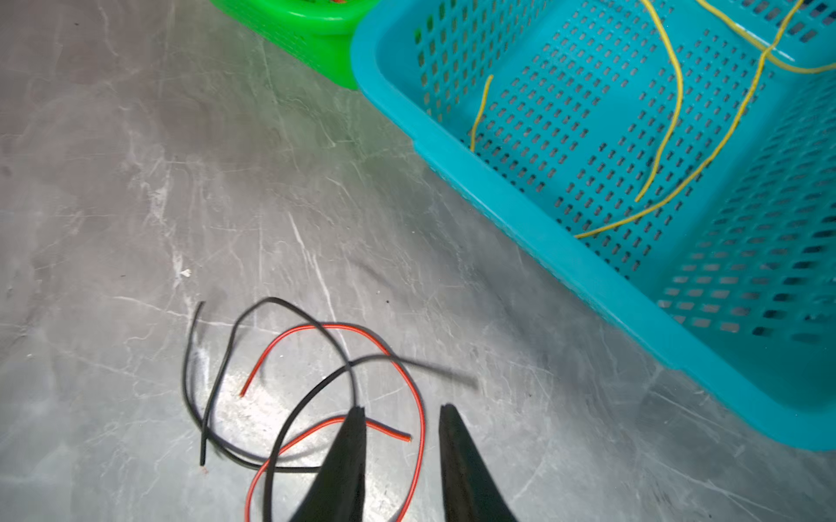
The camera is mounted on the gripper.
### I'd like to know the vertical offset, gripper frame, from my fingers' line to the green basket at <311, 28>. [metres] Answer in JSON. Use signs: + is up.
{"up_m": 0.122}

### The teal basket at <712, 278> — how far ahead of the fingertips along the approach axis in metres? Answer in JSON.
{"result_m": 0.099}

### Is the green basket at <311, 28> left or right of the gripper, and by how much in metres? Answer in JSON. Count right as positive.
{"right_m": -0.059}

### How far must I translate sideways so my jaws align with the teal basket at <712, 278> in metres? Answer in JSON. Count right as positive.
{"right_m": 0.192}

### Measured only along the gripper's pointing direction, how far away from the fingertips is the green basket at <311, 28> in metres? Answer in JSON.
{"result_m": 0.146}

